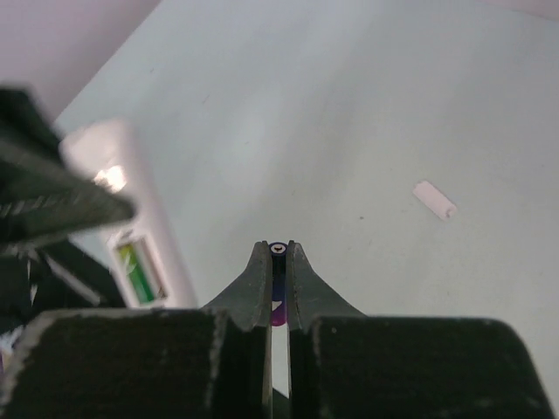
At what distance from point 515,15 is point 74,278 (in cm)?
81.5

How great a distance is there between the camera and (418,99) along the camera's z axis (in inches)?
20.79

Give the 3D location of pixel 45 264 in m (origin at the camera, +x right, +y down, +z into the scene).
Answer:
(-0.363, 0.079, 0.516)

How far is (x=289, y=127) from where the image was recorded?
545 millimetres

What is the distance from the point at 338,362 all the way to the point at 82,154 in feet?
0.720

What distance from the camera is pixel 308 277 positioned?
0.101m

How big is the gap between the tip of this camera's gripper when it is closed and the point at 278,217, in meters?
0.345

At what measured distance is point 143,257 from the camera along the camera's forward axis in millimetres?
229

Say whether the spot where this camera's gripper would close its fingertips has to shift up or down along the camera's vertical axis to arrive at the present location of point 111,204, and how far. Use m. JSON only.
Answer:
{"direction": "up", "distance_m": 0.021}

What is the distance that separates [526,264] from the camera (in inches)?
16.69

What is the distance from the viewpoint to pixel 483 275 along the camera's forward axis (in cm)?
42.6

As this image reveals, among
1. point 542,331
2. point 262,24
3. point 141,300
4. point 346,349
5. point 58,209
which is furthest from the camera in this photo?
point 262,24

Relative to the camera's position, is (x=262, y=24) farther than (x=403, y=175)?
Yes

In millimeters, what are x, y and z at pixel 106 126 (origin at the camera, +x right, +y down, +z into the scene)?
(-108, -52, 207)

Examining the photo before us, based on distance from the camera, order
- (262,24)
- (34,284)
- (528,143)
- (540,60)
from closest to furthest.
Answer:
(34,284), (528,143), (540,60), (262,24)

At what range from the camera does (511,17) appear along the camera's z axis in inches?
21.83

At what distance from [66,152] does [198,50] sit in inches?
19.95

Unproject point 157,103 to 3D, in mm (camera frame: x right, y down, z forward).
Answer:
(-224, -193, 604)

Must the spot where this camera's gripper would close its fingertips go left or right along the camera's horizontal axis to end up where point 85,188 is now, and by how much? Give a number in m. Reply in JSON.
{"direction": "left", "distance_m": 0.116}

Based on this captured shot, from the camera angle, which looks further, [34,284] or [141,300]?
[34,284]

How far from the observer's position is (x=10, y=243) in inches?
8.13

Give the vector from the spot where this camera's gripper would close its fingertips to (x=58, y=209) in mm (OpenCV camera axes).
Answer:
(-134, -19, 53)

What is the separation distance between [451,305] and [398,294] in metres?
0.063

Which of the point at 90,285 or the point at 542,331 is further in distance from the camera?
the point at 90,285

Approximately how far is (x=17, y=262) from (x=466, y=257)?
22.11 inches

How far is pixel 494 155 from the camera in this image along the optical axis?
1.571ft

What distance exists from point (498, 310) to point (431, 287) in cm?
7.9
